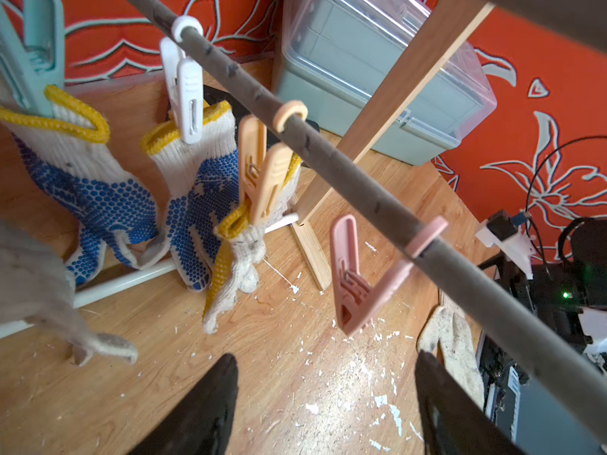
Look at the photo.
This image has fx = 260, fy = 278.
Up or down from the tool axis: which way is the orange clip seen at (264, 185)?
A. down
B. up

B

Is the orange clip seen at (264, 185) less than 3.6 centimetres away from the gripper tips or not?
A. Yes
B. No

B

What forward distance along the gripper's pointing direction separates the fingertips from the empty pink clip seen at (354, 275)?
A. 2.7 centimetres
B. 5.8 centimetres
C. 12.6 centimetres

A

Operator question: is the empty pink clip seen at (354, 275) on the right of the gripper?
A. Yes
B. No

A

